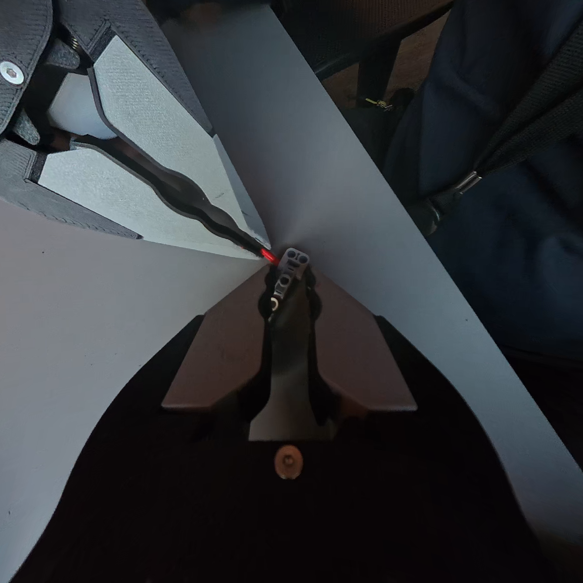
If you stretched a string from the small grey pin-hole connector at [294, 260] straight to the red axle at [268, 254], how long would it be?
17 mm

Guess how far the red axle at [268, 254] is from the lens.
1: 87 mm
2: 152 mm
2: 152 mm

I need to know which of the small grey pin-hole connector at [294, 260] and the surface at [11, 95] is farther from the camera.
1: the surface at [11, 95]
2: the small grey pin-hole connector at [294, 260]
2: the small grey pin-hole connector at [294, 260]

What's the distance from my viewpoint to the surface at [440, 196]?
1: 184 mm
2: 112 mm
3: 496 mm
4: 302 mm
1: 184 mm

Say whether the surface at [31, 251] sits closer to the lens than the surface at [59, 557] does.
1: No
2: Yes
1: No

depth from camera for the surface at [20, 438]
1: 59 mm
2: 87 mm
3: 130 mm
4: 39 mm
3: 130 mm

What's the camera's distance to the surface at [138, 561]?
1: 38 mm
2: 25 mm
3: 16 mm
1: 38 mm

